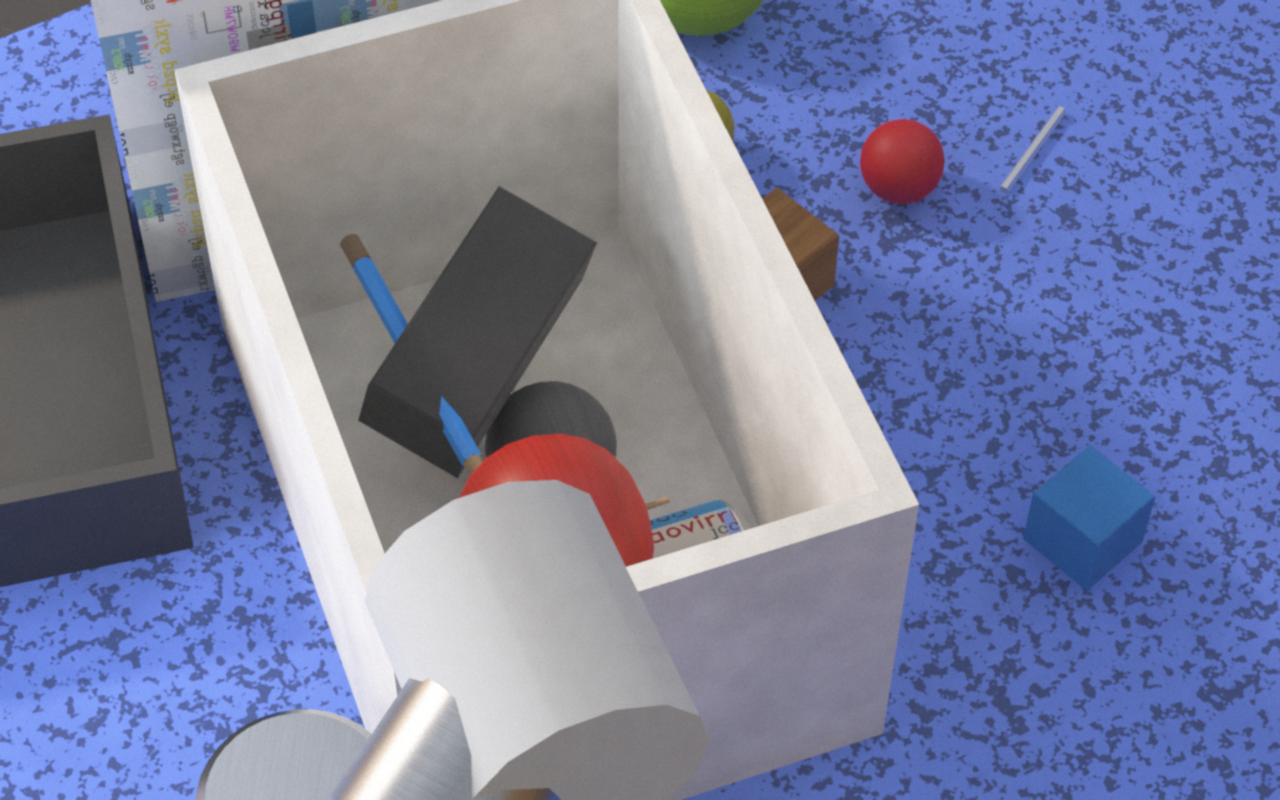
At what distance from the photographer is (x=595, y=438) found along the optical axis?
117.6cm

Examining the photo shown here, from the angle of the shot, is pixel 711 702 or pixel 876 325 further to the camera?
pixel 876 325

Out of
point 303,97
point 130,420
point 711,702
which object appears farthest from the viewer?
point 130,420

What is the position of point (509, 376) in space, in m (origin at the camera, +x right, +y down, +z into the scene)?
(-0.054, -0.010, 1.151)

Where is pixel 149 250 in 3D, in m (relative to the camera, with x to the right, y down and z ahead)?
(-0.220, -0.067, 1.250)

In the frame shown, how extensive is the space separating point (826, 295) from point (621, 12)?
18.2cm

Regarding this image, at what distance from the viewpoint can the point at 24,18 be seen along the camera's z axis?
254.6cm

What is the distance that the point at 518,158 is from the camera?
1239mm

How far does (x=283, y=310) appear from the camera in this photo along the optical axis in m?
1.06

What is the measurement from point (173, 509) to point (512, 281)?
0.567ft

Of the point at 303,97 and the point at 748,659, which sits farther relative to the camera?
the point at 303,97

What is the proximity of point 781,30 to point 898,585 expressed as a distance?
416mm

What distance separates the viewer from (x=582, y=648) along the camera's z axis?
0.69 meters

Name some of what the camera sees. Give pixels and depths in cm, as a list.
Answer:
- ball (902, 161): 128.7 cm

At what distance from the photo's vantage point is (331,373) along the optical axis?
1.25 metres

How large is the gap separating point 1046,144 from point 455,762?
72.4cm

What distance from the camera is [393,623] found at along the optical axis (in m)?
0.72

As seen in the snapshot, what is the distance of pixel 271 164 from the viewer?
1.18 meters
